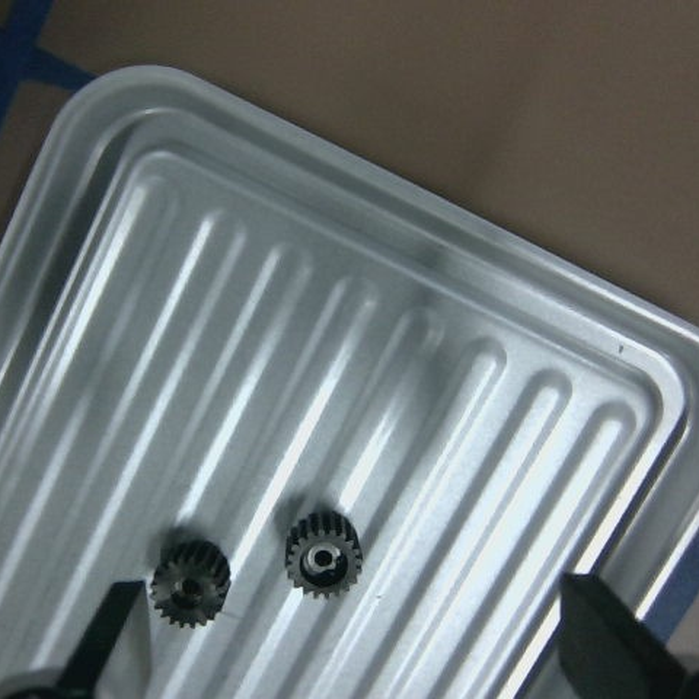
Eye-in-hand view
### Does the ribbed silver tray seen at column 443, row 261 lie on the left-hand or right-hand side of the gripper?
Right, judging by the image.

